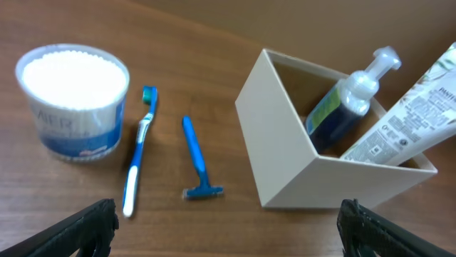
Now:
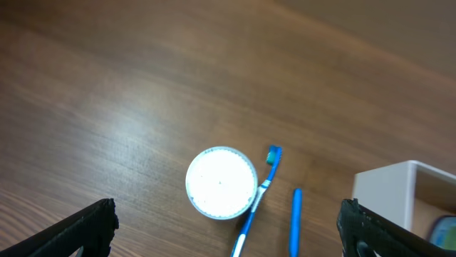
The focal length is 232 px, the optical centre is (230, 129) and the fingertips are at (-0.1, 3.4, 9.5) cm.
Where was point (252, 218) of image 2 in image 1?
[141, 151]
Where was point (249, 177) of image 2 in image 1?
[123, 80]
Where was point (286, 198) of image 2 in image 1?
[176, 129]
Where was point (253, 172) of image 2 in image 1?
[126, 77]
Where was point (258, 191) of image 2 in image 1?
[141, 124]
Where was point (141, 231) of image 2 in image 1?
out of view
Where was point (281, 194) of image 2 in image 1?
[169, 127]
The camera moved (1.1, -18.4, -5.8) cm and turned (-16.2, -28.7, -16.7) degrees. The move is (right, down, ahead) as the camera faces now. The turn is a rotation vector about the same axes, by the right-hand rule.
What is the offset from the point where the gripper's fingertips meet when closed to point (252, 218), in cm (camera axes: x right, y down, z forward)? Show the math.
In image 1: (141, 151)
Lens distortion: small
Without the rotation = (141, 151) rotated by (16.2, 28.7, 16.7) degrees = (267, 76)
Shift in y = 76 - 218 = -142 px
Pixels from centre = 76 - 129 = -53 px
Depth = (focal length × move down - pixels from centre × move ahead) / shift = (232 × (-18.4) - (-53) × (-5.8)) / (-142) = (-4268.8 - 307.4) / (-142) = -4576.2 / (-142) = 32.2 cm
Right of the camera = (x - centre x) × depth / focal length = (252 - 230) × 32.2 / 232 = 3.1 cm
Down from the camera = (y - centre y) × depth / focal length = (218 - 129) × 32.2 / 232 = 12.4 cm
From the fingertips = (right, down, depth) - fingertips = (3.1, 12.4, 32.2) - (-0.1, 3.4, 9.5) = (3.2, 9.0, 22.7) cm
Between the fingers? no
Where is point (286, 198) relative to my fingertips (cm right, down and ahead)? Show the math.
In image 1: (176, 129)
Lens distortion: small
Without the rotation = (176, 129) rotated by (16.2, 28.7, 16.7) degrees = (307, 62)
Shift in y = 62 - 198 = -136 px
Pixels from centre = 62 - 129 = -67 px
Depth = (focal length × move down - pixels from centre × move ahead) / shift = (232 × (-18.4) - (-67) × (-5.8)) / (-136) = (-4268.8 - 388.6) / (-136) = -4657.4 / (-136) = 34.2 cm
Right of the camera = (x - centre x) × depth / focal length = (286 - 230) × 34.2 / 232 = 8.3 cm
Down from the camera = (y - centre y) × depth / focal length = (198 - 129) × 34.2 / 232 = 10.2 cm
From the fingertips = (right, down, depth) - fingertips = (8.3, 10.2, 34.2) - (-0.1, 3.4, 9.5) = (8.4, 6.8, 24.7) cm
Between the fingers? no
